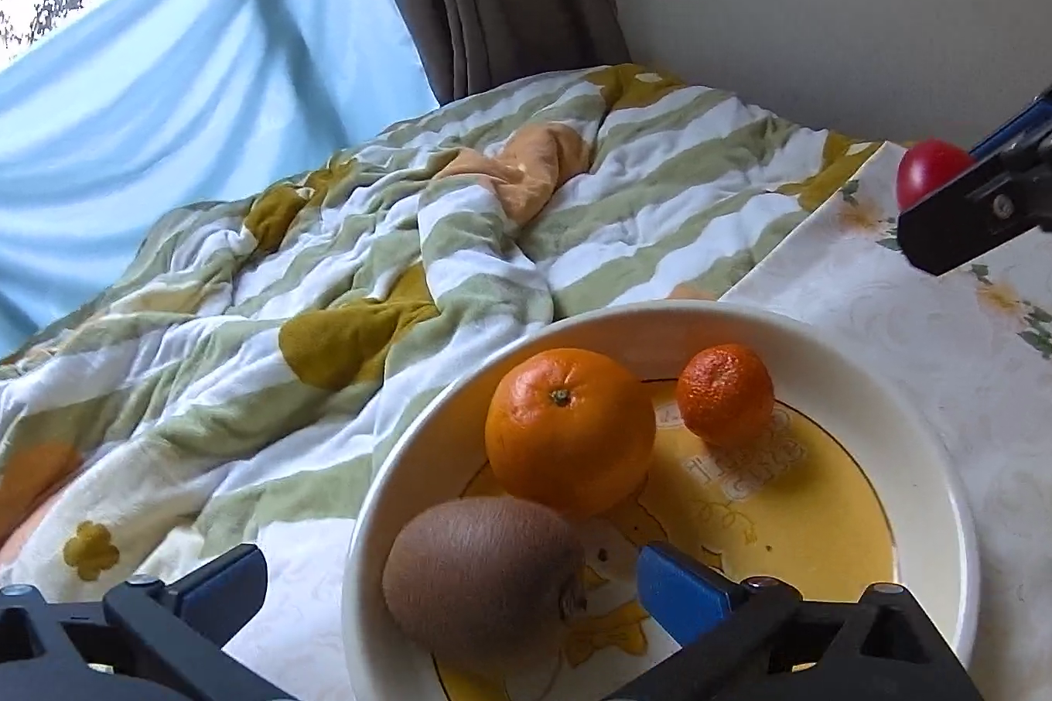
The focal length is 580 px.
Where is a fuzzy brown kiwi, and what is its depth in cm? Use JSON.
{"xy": [483, 586], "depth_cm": 15.1}
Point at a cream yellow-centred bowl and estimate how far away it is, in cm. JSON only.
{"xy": [932, 489], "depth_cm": 13.0}
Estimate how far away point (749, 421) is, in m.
0.176
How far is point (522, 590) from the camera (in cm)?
15.0
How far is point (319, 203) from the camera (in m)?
0.863
